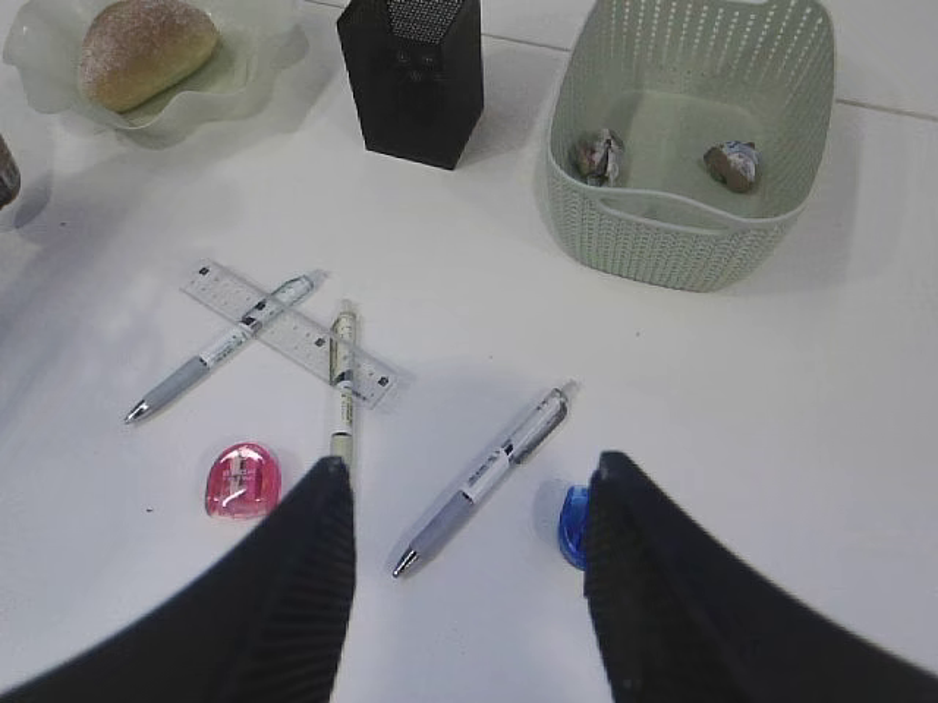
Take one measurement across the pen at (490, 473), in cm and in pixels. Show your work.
Physical size ~ 15.1 cm
Edges: (392, 575), (575, 387)
Size in the image = sqrt((575 - 392)**2 + (575 - 387)**2) = 262 px
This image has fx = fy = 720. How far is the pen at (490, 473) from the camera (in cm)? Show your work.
Depth = focal length * physical size / size in the image = 720 * 15.1 / 262 = 41.5 cm
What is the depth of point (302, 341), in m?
0.456
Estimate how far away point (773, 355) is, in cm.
44.1
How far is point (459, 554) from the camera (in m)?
0.388
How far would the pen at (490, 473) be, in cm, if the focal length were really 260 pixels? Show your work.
Depth = focal length * physical size / size in the image = 260 * 15.1 / 262 = 15.0 cm
